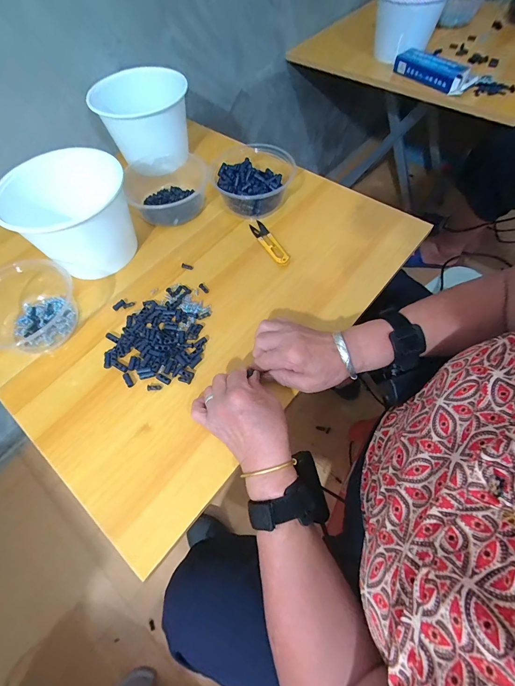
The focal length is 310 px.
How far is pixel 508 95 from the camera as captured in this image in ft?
1.97

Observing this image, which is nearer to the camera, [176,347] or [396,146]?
[176,347]

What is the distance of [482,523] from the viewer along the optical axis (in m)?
0.18

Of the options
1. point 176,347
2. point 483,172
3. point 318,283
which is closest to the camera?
point 176,347

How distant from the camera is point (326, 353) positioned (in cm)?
33.2

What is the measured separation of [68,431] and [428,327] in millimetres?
414

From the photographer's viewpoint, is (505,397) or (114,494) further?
(114,494)

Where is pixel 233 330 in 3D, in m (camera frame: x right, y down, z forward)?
(-0.032, -0.016, 0.412)

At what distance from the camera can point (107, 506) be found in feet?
1.03

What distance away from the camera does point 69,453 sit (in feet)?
1.12

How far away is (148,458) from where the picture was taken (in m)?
0.34

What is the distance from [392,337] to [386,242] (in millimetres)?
200

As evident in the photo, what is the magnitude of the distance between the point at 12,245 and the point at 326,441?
2.390ft

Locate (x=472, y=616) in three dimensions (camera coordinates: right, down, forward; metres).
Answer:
(0.102, 0.129, 0.148)

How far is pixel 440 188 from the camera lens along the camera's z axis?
98.2cm

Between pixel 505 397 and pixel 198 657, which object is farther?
pixel 198 657

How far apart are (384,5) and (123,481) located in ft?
2.78

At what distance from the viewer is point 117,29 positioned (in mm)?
491

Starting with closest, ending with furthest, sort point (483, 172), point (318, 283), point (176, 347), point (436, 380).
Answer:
point (436, 380), point (176, 347), point (318, 283), point (483, 172)

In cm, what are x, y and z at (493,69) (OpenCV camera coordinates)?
(44.2, -51.2, 58.6)

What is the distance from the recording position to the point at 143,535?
11.78 inches

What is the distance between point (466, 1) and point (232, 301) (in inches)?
29.59

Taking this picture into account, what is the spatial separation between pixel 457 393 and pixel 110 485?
338mm
